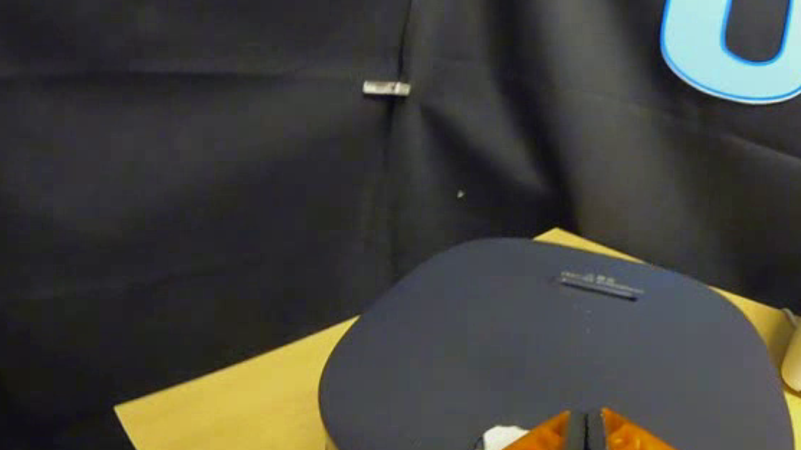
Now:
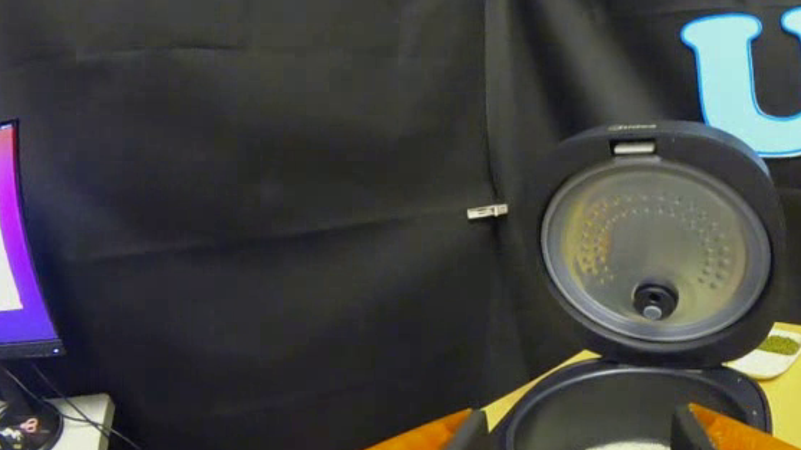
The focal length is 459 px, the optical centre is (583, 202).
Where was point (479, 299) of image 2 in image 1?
[347, 194]
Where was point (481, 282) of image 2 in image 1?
[357, 168]
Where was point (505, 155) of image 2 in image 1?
[424, 31]
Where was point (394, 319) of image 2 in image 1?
[248, 201]
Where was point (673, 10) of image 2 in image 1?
out of view
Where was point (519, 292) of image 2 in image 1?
[401, 189]
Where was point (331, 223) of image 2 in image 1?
[207, 71]
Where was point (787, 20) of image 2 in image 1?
out of view
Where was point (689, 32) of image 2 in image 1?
out of view
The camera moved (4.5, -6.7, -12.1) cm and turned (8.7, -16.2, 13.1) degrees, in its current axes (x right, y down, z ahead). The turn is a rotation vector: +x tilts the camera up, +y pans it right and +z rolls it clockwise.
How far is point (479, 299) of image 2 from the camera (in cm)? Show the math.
In image 1: (347, 194)
Lens distortion: too large to triangulate
Estimated depth ≈ 105.4 cm
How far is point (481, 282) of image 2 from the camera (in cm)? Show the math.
In image 1: (357, 168)
Lens distortion: too large to triangulate
Estimated depth ≈ 105.9 cm
